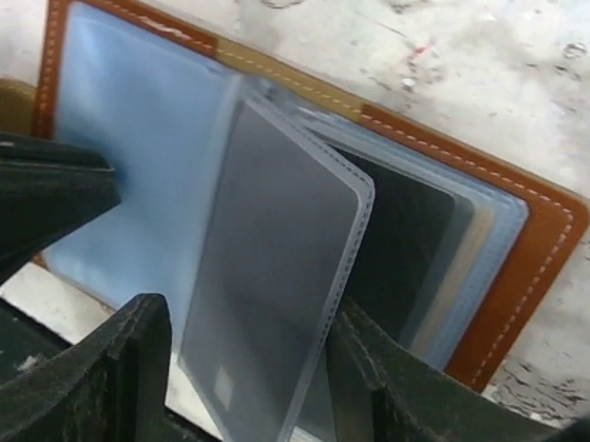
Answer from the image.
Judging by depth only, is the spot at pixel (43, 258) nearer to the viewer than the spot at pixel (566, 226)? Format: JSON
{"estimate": false}
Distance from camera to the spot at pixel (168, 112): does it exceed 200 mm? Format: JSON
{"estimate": false}
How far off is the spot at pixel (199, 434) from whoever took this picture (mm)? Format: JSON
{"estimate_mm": 225}
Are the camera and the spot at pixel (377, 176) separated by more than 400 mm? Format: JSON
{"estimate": false}
